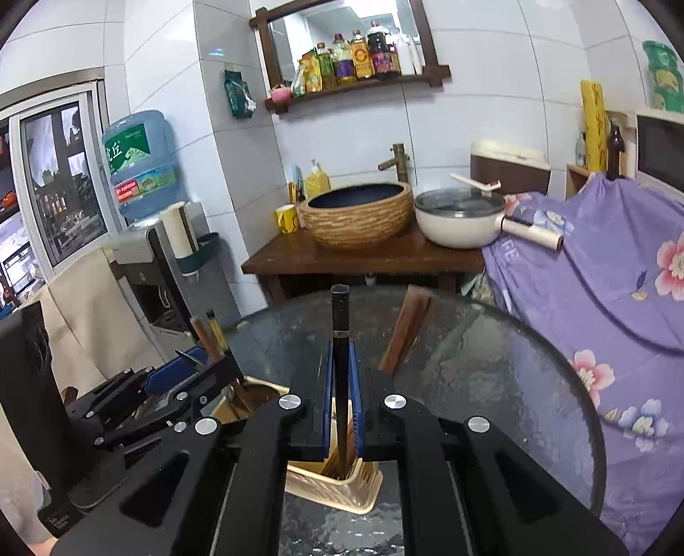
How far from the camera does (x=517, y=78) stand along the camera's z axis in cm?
68.4

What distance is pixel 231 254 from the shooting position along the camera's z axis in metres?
1.008

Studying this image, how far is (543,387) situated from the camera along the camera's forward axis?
0.306 metres

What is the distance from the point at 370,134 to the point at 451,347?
911mm

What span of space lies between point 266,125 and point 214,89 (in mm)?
335

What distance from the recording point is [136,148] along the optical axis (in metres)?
0.640

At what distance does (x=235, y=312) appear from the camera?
1139mm

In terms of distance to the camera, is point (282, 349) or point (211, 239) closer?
point (282, 349)

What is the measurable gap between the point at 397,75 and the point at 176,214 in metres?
0.893

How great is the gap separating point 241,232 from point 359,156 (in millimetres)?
571

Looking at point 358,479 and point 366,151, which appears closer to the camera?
point 358,479

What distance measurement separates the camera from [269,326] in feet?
1.915

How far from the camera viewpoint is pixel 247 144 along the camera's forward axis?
0.935 m

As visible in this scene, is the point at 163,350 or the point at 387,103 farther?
the point at 163,350

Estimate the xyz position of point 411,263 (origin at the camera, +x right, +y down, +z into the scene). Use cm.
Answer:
(19.1, -3.9, 73.7)

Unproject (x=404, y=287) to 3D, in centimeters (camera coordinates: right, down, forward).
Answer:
(14.6, 2.3, 62.8)

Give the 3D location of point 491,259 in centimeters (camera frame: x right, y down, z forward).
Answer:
(40.9, -4.9, 66.5)

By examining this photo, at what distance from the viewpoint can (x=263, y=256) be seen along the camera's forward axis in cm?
96.4

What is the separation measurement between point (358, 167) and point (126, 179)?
0.917 meters

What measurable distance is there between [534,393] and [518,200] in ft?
1.976

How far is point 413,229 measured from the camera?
90.4 centimetres

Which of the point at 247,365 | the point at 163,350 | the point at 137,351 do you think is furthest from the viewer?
the point at 163,350

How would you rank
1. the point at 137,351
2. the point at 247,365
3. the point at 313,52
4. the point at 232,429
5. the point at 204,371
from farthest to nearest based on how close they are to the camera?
the point at 137,351, the point at 313,52, the point at 247,365, the point at 204,371, the point at 232,429
